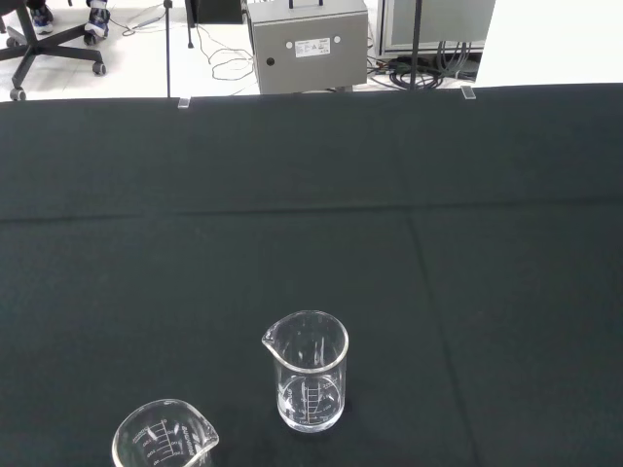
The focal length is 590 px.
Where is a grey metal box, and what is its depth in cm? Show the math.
Pixel: (309, 44)
Edge pixels: (253, 48), (366, 40)
Apparent span = √((366 - 253)² + (48 - 40)²) = 113 px
Physical span ≈ 40.2 cm
Distance = focal length × physical span / apparent span = 590 × 40.2 / 113 = 209.9 cm
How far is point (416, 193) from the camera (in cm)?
83.1
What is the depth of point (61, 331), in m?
0.647
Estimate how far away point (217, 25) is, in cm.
296.7
